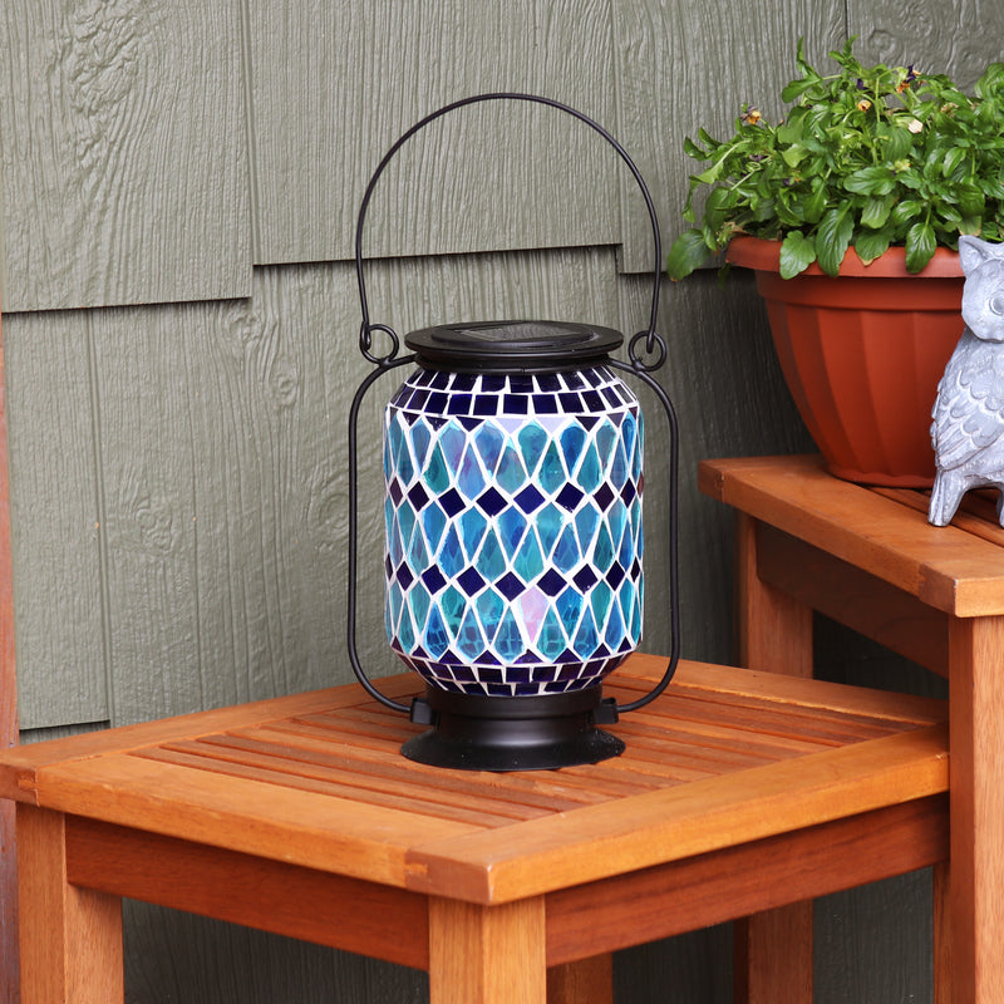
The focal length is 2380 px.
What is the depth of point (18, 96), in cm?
132.5
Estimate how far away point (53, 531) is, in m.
1.373
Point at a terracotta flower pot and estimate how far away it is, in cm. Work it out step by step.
Position in the image: (862, 355)
Endpoints: (777, 242), (915, 486)
Apparent size = √((915 - 777)² + (486 - 242)²) = 280 px
Physical size ≈ 15.5 cm
Distance = focal length × physical size / apparent size = 2380 × 15.5 / 280 = 131.8 cm
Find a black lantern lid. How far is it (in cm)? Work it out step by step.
Position in the image: (512, 344)
Endpoints: (409, 347), (623, 341)
Apparent size = √((623 - 409)² + (347 - 341)²) = 214 px
Physical size ≈ 10.3 cm
Distance = focal length × physical size / apparent size = 2380 × 10.3 / 214 = 114.6 cm
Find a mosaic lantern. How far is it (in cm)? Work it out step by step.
Position in the image: (510, 526)
Endpoints: (510, 94), (515, 767)
Apparent size = √((515 - 510)² + (767 - 94)²) = 673 px
Physical size ≈ 32.3 cm
Distance = focal length × physical size / apparent size = 2380 × 32.3 / 673 = 114.2 cm
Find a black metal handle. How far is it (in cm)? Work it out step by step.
Position in the image: (634, 364)
Endpoints: (508, 93), (619, 710)
Apparent size = √((619 - 508)² + (710 - 93)²) = 627 px
Physical size ≈ 31.6 cm
Distance = focal length × physical size / apparent size = 2380 × 31.6 / 627 = 119.9 cm
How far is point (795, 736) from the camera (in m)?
1.203
